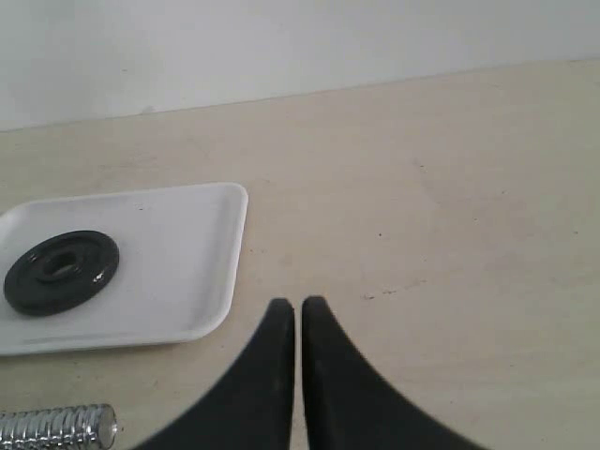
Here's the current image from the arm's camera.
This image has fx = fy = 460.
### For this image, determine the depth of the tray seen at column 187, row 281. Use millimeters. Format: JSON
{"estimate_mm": 378}

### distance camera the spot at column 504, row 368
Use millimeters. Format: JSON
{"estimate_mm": 283}

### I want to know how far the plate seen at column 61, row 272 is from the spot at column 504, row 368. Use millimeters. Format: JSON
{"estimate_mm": 353}

